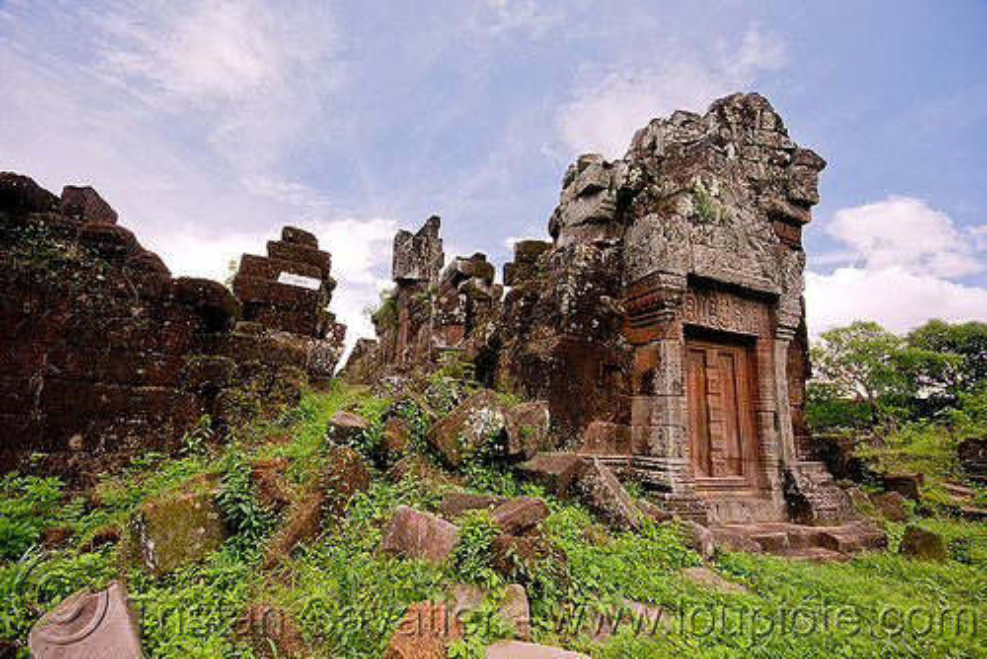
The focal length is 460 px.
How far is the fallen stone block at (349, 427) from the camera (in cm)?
405.5
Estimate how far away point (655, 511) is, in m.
4.523
